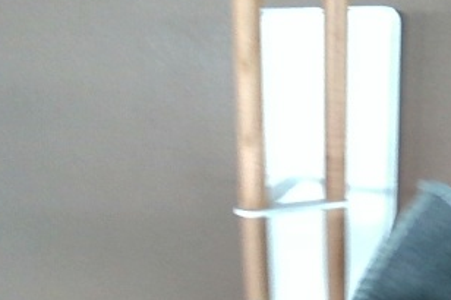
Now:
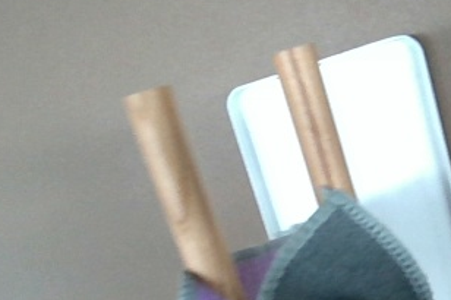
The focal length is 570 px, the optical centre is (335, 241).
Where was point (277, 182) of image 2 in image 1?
[272, 87]
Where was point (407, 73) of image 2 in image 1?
[386, 34]
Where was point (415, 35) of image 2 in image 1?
[398, 9]
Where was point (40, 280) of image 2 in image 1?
[42, 122]
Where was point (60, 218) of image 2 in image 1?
[79, 75]
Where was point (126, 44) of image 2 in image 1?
out of view
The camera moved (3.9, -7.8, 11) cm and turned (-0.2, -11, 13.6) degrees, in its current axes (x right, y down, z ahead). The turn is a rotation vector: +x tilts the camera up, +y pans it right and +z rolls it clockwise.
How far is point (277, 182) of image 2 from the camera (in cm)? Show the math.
Same point in image 1: (272, 87)
Lens distortion: small
With the camera's turn undone = (272, 87) rotated by (0.2, 11, -13.6) degrees = (346, 92)
Shift in y = 92 - 182 = -90 px
Pixels from centre = 92 - 241 = -149 px
Depth = (focal length × move down - pixels from centre × move ahead) / shift = (570 × (-7.8) - (-149) × 11) / (-90) = (-4446 - (-1639)) / (-90) = -2807 / (-90) = 31.2 cm
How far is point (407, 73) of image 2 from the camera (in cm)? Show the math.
Same point in image 1: (386, 34)
Lens distortion: small
With the camera's turn undone = (386, 34) rotated by (0.2, 11, -13.6) degrees = (446, 6)
Shift in y = 6 - 73 = -67 px
Pixels from centre = 6 - 241 = -235 px
Depth = (focal length × move down - pixels from centre × move ahead) / shift = (570 × (-7.8) - (-235) × 11) / (-67) = (-4446 - (-2585)) / (-67) = -1861 / (-67) = 27.8 cm
